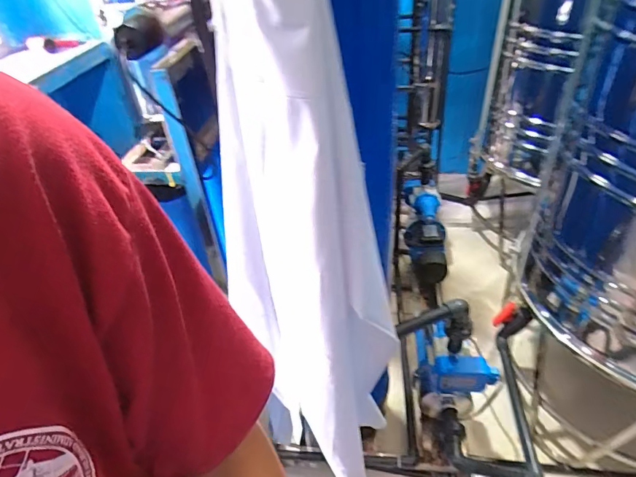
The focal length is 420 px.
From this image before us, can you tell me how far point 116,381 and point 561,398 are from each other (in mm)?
1661

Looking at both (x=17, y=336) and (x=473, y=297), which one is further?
(x=473, y=297)

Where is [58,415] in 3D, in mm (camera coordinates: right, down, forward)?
(-111, 76, 181)

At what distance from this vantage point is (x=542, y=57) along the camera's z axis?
1336 mm

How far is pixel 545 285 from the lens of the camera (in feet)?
4.233

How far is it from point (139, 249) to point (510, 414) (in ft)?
4.740

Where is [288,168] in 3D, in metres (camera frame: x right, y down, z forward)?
(-0.035, -0.084, 0.505)

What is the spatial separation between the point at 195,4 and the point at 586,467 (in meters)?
1.458

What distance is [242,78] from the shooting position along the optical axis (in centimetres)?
48.4

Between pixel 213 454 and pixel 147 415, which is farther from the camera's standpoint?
pixel 213 454

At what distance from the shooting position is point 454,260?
1.832 m

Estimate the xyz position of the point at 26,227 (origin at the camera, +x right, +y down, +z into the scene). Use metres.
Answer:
(-0.107, -0.004, 0.155)

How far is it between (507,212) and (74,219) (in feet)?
7.177

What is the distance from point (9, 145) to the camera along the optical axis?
0.153 m

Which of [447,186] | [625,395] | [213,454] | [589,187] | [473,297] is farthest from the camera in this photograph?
[447,186]

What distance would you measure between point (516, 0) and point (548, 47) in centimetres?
25.5

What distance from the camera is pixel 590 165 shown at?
0.932 m

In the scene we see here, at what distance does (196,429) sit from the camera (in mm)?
255

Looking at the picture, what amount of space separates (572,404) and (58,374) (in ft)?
5.546

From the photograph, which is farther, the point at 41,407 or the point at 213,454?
the point at 213,454

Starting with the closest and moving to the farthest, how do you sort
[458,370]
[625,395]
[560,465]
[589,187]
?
[589,187] < [458,370] < [560,465] < [625,395]

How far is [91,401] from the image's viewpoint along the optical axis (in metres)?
0.193

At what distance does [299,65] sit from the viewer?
417mm
